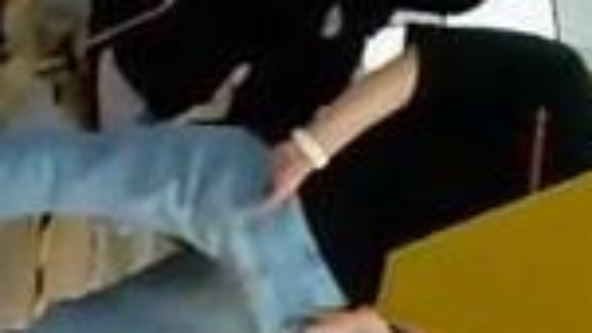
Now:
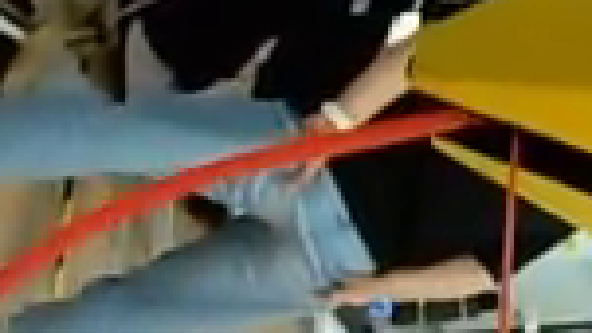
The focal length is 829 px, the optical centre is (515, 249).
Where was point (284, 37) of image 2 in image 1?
[256, 63]
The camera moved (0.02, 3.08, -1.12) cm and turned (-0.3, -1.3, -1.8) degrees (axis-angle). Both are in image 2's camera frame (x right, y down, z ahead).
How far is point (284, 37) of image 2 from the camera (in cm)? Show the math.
In image 1: (256, 63)
Lens distortion: too large to triangulate
Depth ≈ 157.7 cm
